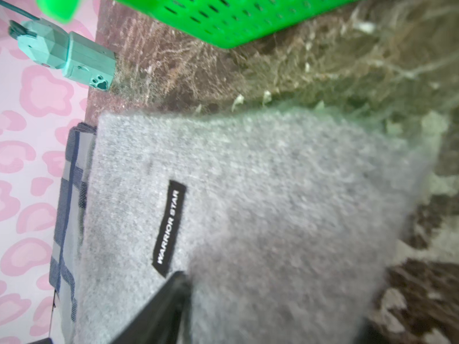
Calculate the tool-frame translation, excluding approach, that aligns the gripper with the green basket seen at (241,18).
Left by 0.3 centimetres and up by 11.1 centimetres.
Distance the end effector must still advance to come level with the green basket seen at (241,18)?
Roughly 6.3 centimetres.
